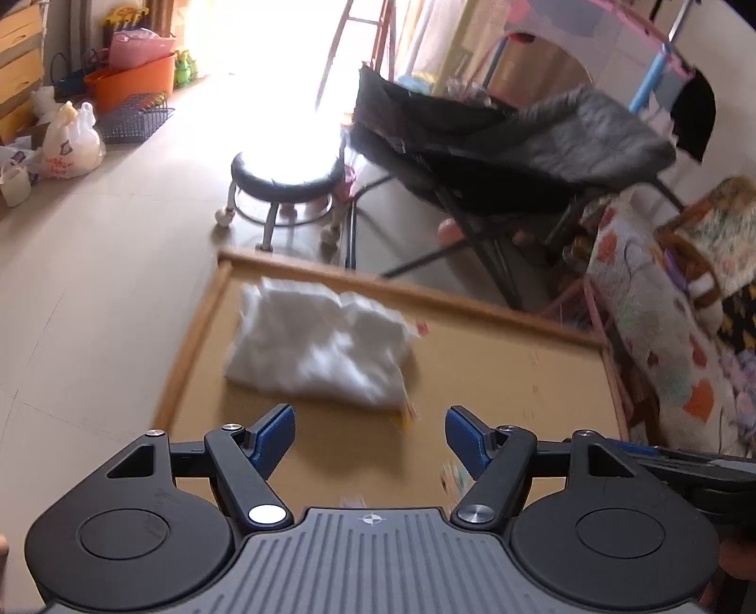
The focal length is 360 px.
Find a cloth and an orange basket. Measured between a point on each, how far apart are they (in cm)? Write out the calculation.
Cloth: at (305, 339), depth ~ 27.9 cm
Orange basket: at (150, 77), depth ~ 121.8 cm
Difference in the image plane ~ 171.5 cm
Depth difference = 121.8 - 27.9 = 93.9 cm
Distance = sqrt(difference in the image plane**2 + depth difference**2) = sqrt(171.5**2 + 93.9**2) = 195.5 cm
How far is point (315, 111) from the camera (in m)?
1.541
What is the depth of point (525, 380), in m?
0.348
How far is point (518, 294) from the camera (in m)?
1.122
